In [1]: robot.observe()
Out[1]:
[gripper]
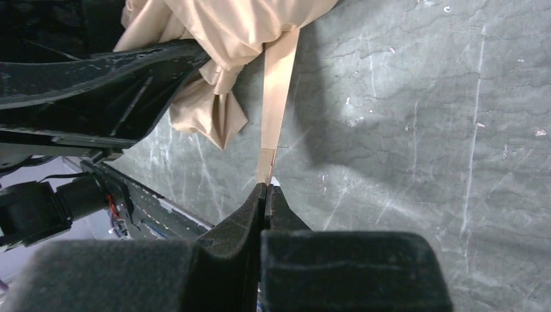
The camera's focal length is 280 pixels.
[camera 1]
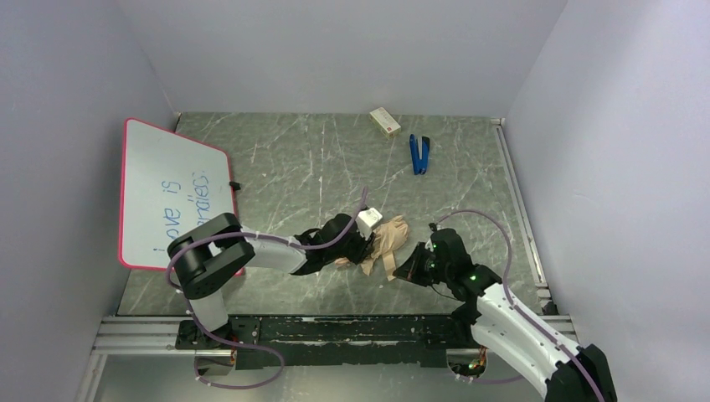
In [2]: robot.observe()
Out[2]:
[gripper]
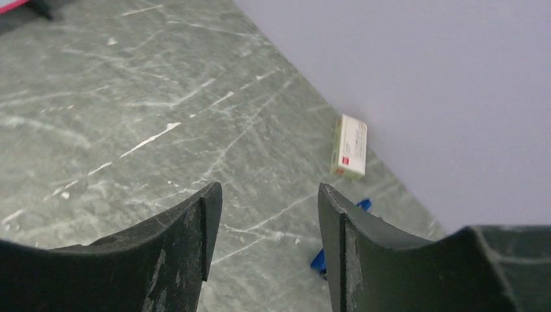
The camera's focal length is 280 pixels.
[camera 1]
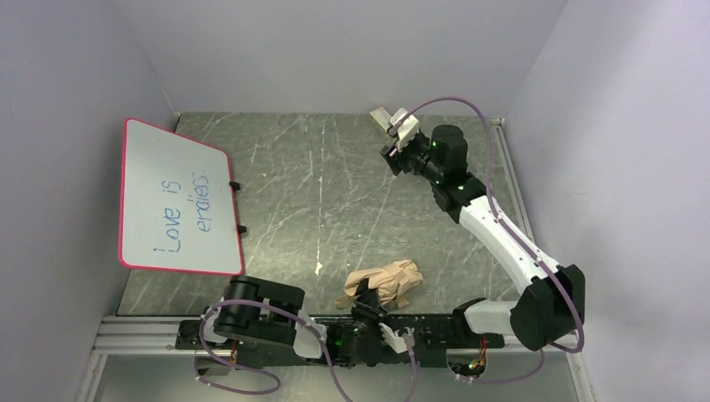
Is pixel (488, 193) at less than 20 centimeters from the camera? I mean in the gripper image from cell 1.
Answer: Yes.
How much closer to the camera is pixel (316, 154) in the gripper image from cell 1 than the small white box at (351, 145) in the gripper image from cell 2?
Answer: 33.7 centimeters.
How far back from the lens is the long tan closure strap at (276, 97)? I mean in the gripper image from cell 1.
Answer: 16.2 centimeters.
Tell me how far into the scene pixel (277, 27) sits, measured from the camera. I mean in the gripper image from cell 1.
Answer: 13.3 centimeters.
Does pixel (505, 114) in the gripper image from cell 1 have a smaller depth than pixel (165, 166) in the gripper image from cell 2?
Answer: Yes.
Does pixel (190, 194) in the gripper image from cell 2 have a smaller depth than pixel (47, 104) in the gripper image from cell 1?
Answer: No.
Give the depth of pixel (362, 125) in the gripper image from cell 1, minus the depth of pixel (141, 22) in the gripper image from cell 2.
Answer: -35.1 centimeters.
